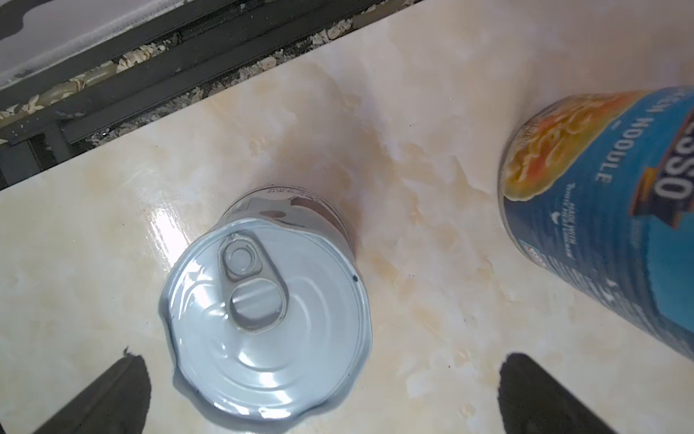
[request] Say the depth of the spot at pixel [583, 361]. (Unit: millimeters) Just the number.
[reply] 221
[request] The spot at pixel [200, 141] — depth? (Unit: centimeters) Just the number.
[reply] 17.6
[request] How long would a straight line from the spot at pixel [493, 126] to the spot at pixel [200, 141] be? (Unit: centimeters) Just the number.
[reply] 14.6
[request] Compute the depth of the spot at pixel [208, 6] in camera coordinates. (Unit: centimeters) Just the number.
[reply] 20.6
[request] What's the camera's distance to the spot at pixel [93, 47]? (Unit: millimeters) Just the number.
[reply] 204
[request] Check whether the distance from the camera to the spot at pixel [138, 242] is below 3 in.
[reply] no
